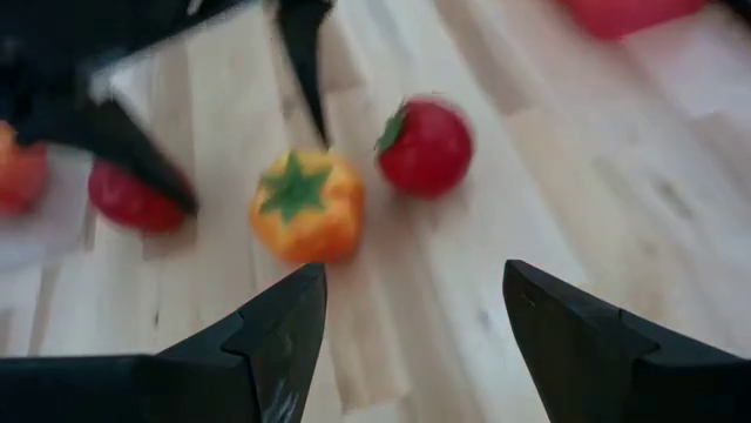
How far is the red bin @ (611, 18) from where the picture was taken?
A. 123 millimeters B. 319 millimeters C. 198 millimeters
B.
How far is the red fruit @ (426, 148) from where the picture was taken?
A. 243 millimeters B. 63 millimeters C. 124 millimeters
A.
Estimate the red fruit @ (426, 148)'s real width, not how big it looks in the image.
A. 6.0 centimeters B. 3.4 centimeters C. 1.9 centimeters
A.
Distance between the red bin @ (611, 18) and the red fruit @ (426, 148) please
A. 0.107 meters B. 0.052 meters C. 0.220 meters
C.
